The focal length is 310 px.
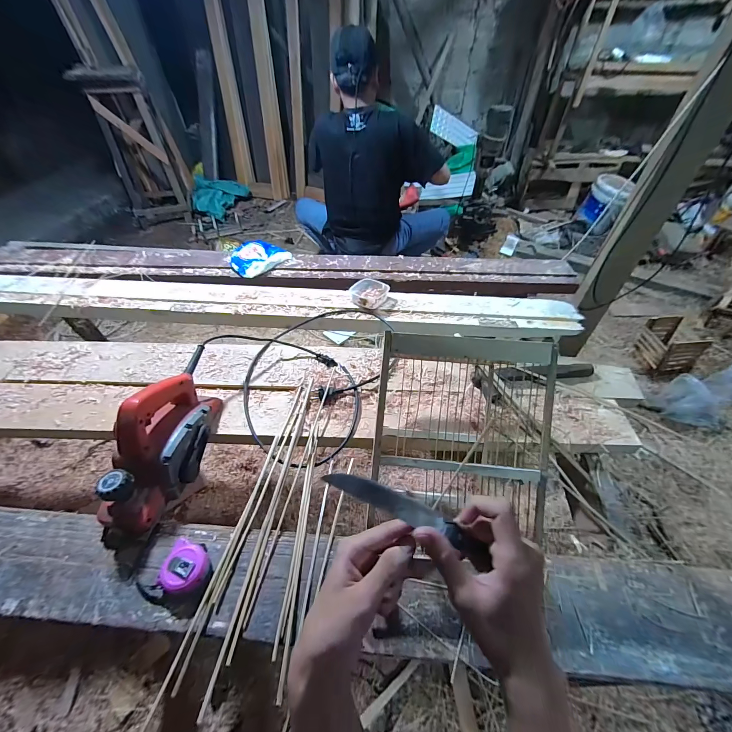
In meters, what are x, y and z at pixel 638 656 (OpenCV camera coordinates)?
(0.340, 0.363, 0.392)

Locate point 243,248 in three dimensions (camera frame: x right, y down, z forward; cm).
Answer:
(-39.7, -37.8, 101.6)

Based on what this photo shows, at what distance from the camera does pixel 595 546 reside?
21.96 inches

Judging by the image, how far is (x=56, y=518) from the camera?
496mm

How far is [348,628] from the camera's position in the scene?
9.81 inches

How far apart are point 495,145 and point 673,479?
196.0 centimetres

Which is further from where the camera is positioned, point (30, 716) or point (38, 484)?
point (38, 484)

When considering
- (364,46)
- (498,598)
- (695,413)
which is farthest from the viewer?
(695,413)

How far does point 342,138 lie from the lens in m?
1.28

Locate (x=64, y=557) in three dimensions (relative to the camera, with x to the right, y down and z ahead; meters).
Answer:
(-0.443, 0.281, 0.462)

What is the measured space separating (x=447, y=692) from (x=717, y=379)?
4.833 feet

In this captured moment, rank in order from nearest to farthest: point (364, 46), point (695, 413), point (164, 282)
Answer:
point (164, 282) < point (364, 46) < point (695, 413)

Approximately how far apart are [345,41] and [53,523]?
62.33 inches

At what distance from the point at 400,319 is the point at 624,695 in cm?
105.9

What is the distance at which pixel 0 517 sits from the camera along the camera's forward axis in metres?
0.50

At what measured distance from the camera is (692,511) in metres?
1.06

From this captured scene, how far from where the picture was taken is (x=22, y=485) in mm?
951

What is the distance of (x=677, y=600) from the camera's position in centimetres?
43.2

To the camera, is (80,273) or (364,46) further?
(364,46)

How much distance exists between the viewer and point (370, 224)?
4.936 feet

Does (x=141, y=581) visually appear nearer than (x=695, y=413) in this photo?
Yes

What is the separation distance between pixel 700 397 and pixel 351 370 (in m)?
1.48

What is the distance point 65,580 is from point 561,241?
8.657 ft
